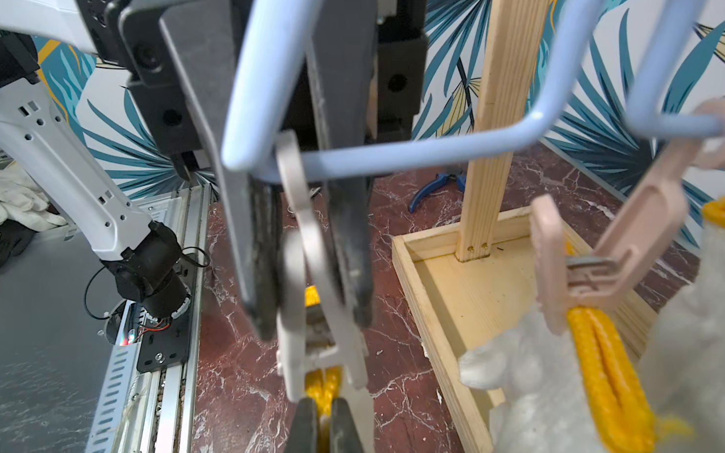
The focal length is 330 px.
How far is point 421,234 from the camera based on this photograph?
511 mm

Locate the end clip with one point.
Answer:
(311, 263)

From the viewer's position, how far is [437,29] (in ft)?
2.260

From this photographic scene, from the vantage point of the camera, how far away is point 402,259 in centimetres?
48.1

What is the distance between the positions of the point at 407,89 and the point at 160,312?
485 mm

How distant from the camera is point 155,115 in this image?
11.2 centimetres

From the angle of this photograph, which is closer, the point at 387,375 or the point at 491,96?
the point at 491,96

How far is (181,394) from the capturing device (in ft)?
1.366

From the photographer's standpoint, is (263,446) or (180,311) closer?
(263,446)

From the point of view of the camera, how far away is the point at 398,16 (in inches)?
4.62

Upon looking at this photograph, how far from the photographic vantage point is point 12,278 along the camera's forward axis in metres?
0.555

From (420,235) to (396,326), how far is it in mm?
129

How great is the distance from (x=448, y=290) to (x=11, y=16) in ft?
1.687

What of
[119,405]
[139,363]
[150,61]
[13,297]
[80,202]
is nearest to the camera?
[150,61]

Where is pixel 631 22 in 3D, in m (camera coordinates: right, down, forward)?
(0.407, -0.292, 0.569)

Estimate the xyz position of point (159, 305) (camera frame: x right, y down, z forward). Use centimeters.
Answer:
(-29.6, 10.8, 45.0)

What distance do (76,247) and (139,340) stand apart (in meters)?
0.308

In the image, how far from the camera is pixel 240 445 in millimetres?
373
